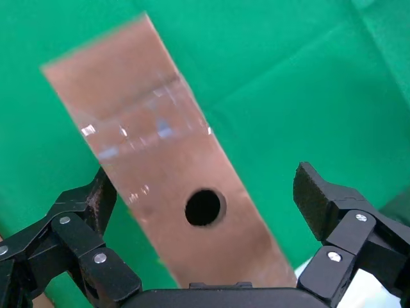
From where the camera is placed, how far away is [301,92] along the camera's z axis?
10.16 inches

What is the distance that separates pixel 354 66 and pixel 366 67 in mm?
12

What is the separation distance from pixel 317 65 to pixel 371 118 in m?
0.073

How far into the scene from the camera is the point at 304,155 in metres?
0.260

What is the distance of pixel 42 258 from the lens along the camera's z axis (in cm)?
9.3

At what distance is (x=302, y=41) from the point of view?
0.845ft

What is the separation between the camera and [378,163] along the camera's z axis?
278 mm

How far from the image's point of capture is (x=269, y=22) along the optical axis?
250mm

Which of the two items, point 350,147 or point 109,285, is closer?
point 109,285

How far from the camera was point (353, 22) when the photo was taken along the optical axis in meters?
0.264

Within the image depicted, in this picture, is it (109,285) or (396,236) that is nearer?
(109,285)

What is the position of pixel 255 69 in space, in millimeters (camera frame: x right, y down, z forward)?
(45, -75, 250)

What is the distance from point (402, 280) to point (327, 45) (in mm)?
216

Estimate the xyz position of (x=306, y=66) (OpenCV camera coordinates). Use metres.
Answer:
(0.091, -0.079, 0.259)

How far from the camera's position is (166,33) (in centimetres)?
23.6

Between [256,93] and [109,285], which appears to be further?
[256,93]

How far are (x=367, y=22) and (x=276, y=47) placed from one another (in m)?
0.086
